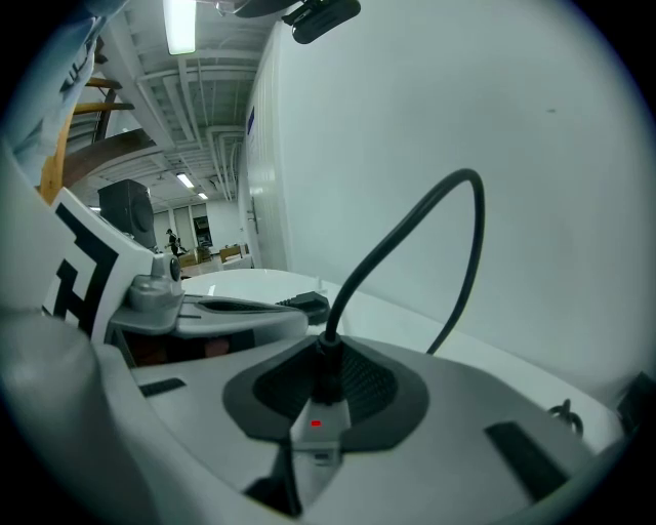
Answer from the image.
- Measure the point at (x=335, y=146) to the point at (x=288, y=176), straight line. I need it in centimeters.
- 39.6 cm.
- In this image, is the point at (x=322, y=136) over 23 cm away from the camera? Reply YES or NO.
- YES.
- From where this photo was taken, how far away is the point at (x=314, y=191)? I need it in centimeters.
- 45.4 cm.
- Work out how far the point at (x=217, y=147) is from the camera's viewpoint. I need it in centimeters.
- 190.9 cm.
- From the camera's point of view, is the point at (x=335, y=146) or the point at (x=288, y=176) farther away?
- The point at (x=288, y=176).
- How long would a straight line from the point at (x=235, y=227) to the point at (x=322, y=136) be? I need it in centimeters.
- 391.1 cm.
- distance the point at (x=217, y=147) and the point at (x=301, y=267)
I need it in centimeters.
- 287.8 cm.
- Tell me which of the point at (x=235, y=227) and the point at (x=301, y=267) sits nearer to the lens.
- The point at (x=301, y=267).
